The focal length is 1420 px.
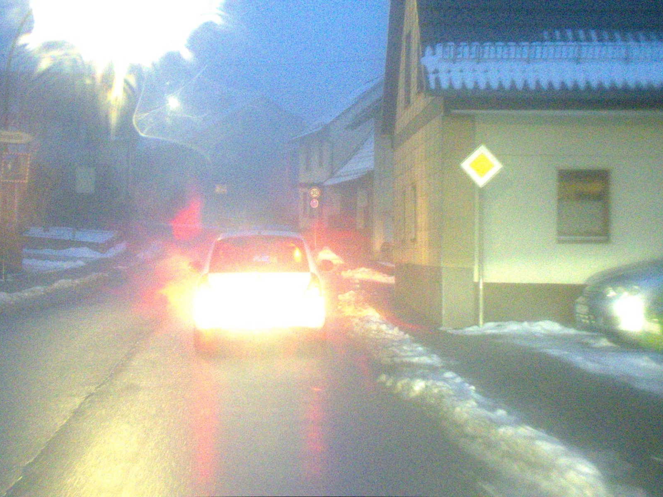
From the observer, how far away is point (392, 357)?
15296mm

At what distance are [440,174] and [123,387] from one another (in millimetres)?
8844

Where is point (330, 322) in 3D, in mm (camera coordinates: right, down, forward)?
(-14, 826, 16036)

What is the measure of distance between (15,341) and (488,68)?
7.03 metres

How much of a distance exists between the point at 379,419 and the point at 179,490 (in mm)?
3134

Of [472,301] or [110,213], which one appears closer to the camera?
[472,301]

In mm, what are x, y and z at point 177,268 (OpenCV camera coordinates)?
(-1723, 226, 15923)

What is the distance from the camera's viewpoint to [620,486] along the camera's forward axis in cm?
763

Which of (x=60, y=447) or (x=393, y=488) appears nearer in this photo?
(x=393, y=488)

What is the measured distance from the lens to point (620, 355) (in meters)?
15.9

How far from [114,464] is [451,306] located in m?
10.3

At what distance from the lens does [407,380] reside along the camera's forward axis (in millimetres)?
12798

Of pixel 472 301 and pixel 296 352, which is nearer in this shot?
pixel 296 352

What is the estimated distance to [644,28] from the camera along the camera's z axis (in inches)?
765

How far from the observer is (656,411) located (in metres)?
10.7

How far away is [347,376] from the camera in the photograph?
1392 cm

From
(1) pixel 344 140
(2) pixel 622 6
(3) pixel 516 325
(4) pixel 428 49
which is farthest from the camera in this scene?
(1) pixel 344 140

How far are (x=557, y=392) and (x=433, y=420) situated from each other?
74.7 inches

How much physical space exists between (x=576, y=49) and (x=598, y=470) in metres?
12.0

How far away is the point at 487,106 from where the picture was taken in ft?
60.4

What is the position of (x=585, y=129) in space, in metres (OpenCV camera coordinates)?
(3.40, -1.57, 19.02)

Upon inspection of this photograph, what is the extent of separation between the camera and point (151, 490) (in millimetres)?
8038

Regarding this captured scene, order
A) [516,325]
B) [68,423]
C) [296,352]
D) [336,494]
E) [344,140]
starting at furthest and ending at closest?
[344,140] > [516,325] > [296,352] > [68,423] > [336,494]
